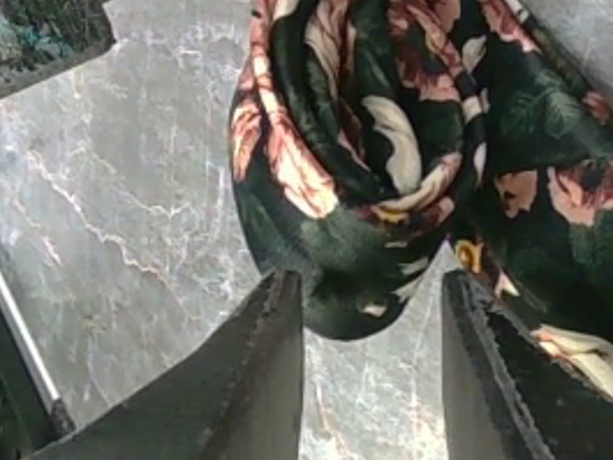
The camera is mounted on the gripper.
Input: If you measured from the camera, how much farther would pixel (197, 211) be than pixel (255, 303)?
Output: Estimated 130 millimetres.
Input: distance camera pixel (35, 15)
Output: Its depth is about 134 millimetres.
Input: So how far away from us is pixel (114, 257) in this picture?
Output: Roughly 307 millimetres.
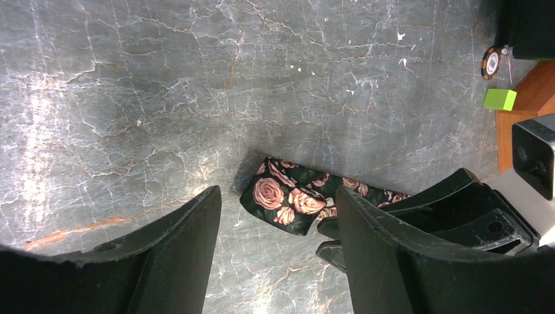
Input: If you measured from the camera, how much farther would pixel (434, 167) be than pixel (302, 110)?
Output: Estimated 122 millimetres.
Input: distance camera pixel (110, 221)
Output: Its depth is about 180 millimetres.
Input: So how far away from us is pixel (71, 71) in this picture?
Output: Roughly 151 millimetres.
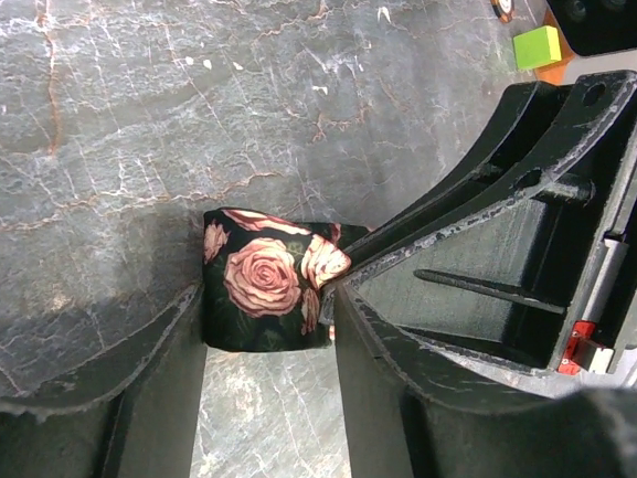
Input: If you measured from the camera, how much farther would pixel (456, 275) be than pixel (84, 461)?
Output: Estimated 110 millimetres.
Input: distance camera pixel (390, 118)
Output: Its depth is about 240 millimetres.
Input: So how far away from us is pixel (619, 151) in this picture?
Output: Roughly 153 millimetres.
